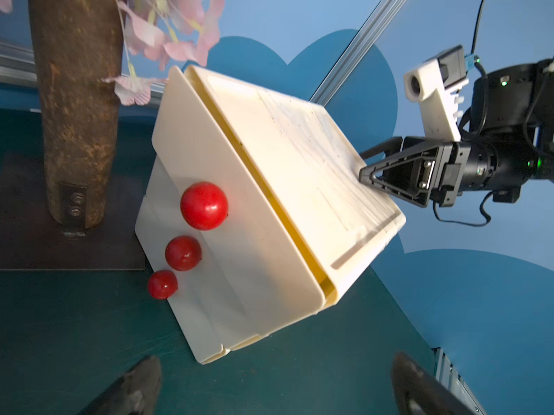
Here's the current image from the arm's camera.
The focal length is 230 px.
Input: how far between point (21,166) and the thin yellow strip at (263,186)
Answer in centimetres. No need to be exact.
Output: 31
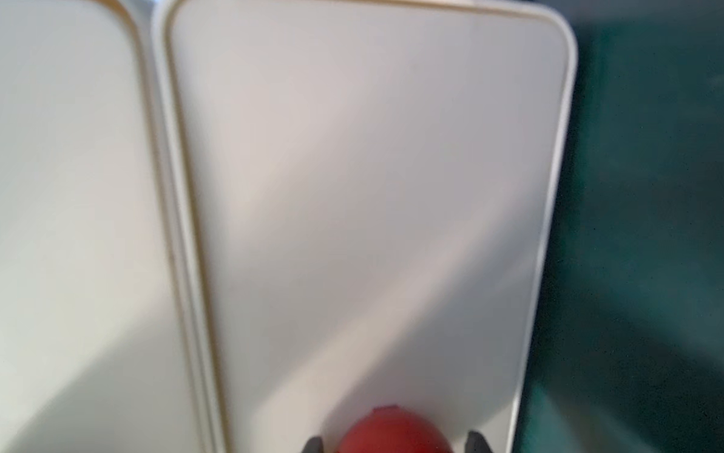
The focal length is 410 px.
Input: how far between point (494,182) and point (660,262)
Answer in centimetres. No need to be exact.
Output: 3
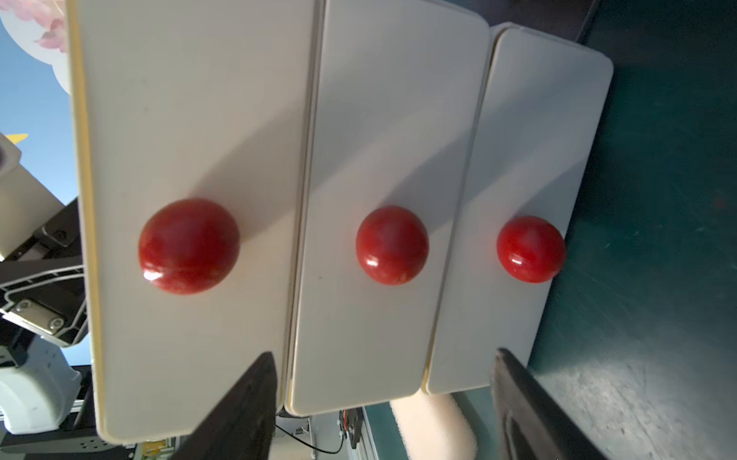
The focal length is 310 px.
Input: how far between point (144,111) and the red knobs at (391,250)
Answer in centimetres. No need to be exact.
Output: 10
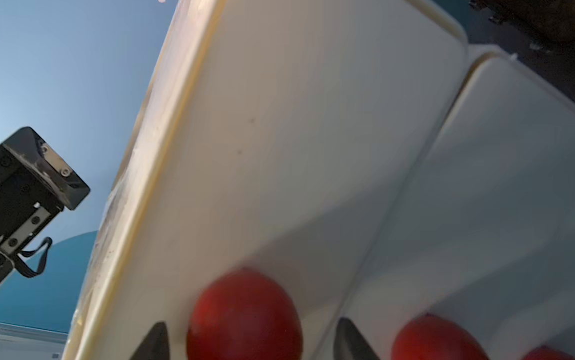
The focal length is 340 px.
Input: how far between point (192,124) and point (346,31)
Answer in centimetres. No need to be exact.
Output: 4
